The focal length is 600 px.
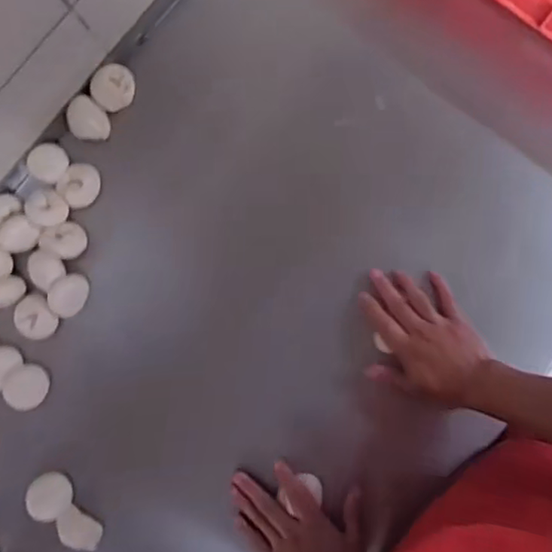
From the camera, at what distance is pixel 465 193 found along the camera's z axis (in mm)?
650

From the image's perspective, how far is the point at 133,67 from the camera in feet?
2.337

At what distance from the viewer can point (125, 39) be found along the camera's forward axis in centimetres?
69.4

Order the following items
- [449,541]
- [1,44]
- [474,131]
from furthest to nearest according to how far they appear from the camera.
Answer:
1. [474,131]
2. [1,44]
3. [449,541]

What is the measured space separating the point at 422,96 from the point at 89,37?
365 mm

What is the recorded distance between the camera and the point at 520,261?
25.89 inches

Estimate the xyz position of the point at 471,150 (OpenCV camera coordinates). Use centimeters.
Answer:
(21.6, -13.9, 64.3)

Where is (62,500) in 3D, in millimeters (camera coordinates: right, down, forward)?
(-235, 247, 699)

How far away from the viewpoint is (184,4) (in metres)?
0.718

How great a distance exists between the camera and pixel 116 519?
0.701m

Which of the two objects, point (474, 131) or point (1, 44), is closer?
point (1, 44)

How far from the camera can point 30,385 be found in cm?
70.6

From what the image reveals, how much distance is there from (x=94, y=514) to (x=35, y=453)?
3.76 inches

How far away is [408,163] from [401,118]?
2.08 inches

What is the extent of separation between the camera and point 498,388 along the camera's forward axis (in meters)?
0.585

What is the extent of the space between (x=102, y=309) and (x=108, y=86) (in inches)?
10.14

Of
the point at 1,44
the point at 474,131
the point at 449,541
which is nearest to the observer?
the point at 449,541

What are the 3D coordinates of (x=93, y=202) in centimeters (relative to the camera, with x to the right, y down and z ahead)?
(-21.1, -8.6, 71.3)

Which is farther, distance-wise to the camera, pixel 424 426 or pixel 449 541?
pixel 424 426

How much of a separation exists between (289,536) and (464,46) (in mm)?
579

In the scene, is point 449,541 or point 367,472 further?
point 367,472

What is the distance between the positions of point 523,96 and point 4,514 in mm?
752

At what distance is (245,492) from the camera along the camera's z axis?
0.669 meters
